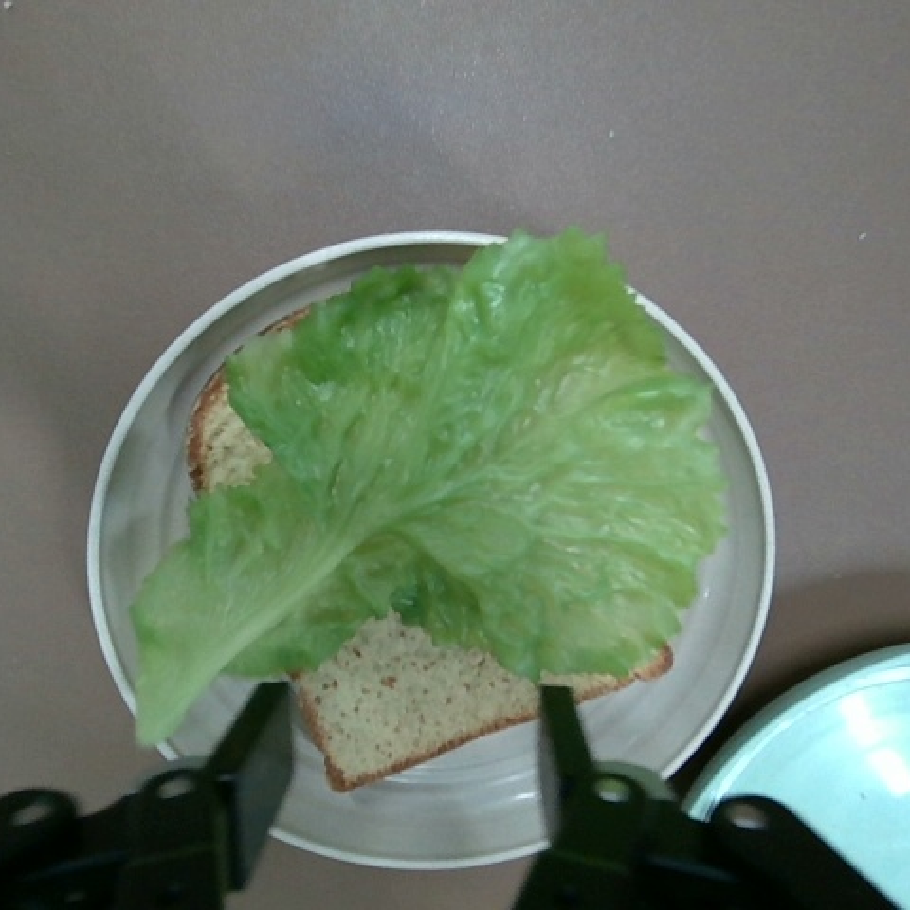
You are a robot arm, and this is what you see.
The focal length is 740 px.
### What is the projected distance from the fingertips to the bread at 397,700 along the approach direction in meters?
0.060

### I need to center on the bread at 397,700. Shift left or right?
left

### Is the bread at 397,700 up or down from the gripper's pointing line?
down

